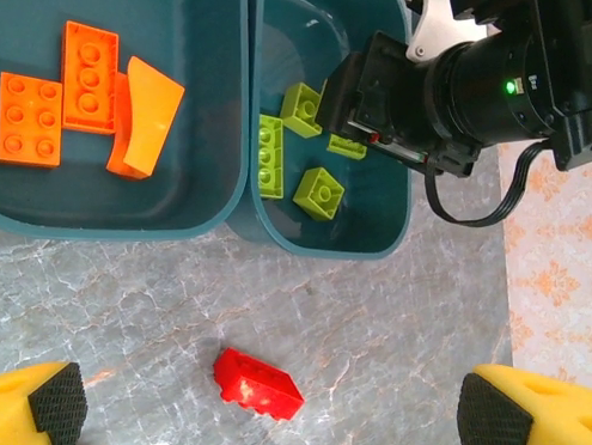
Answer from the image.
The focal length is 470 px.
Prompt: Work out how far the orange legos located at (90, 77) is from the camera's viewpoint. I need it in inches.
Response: Approximately 11.0 in.

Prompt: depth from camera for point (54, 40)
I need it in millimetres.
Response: Approximately 276 mm.

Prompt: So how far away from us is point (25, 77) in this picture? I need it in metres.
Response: Approximately 0.247 m.

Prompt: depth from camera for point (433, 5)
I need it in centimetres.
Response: Approximately 30.6 cm.

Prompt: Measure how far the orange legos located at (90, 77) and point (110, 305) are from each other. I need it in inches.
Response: Approximately 5.6 in.

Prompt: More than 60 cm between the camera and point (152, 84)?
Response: No.

